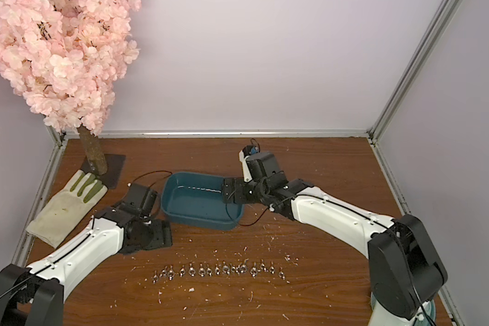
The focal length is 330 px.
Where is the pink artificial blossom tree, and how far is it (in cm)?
(63, 38), 73.0 cm
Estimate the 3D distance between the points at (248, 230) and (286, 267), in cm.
14.8
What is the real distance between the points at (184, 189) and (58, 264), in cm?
60.0
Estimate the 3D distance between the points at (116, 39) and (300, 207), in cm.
54.3
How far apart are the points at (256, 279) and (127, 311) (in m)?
0.344
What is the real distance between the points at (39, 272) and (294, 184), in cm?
48.6
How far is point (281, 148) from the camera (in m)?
1.205
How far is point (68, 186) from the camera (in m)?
1.092
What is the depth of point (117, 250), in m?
0.616
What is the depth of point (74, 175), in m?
1.109
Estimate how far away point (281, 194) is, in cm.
66.7
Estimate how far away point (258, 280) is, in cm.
88.8
